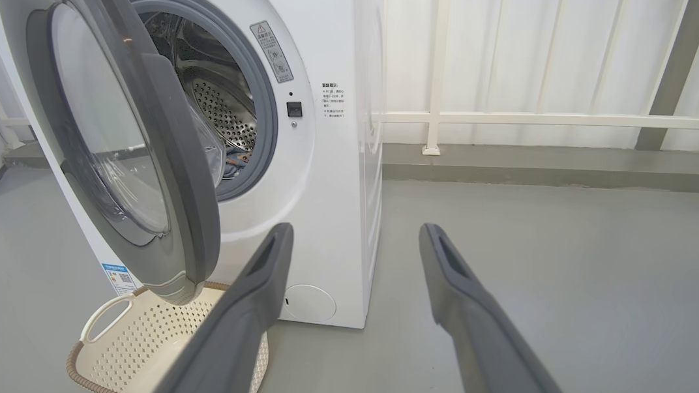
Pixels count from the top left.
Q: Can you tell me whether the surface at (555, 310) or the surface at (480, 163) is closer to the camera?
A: The surface at (555, 310)
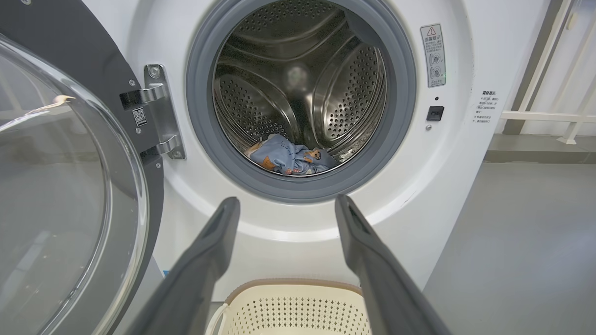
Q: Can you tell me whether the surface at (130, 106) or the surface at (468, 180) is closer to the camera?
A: The surface at (130, 106)
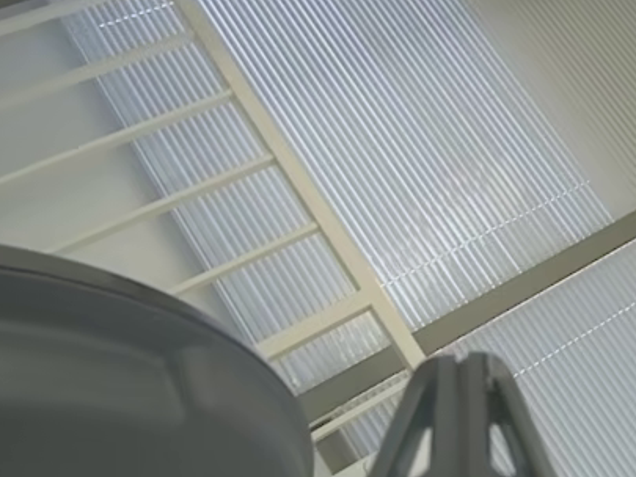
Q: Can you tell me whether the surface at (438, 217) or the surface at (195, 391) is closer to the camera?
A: The surface at (195, 391)
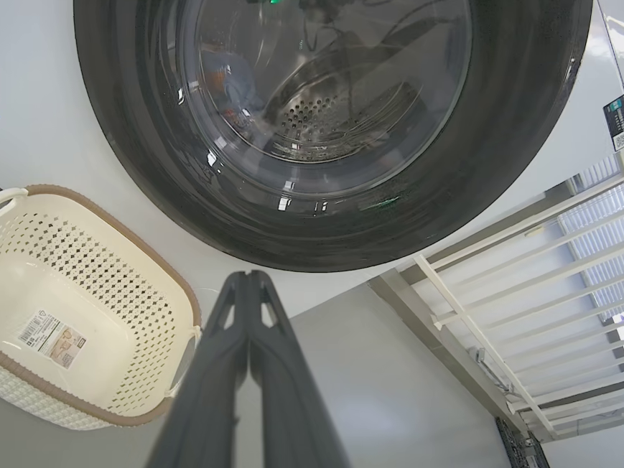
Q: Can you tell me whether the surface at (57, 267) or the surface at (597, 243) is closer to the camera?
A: The surface at (57, 267)
